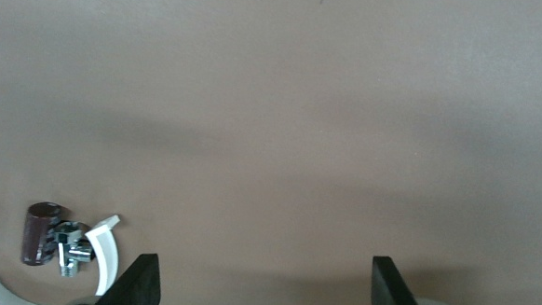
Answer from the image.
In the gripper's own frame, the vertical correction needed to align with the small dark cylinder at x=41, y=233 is 5.2 centimeters down.
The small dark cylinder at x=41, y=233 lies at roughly 36.7 centimeters from the camera.
